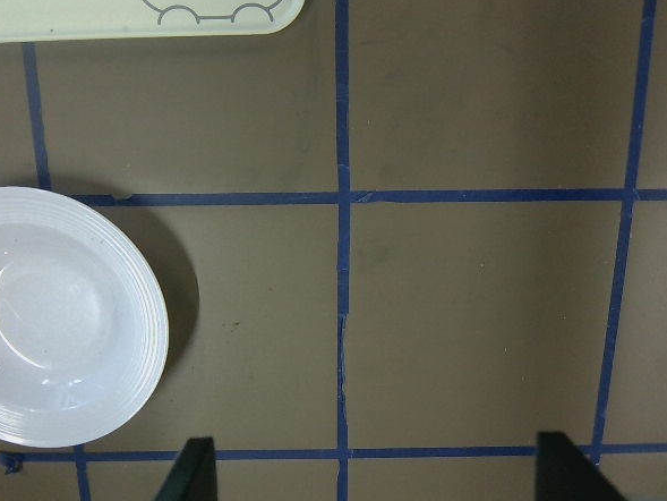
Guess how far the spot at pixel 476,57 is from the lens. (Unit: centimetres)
Estimated at 41.3 cm.

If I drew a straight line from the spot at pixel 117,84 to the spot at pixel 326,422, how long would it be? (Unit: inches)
That's roughly 13.3 in.

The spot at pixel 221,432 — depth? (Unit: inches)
About 19.1 in from the camera.

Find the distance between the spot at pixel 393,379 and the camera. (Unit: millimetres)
It's about 473 mm away.

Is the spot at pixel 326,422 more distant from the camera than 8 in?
Yep.

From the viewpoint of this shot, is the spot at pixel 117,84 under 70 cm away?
Yep.

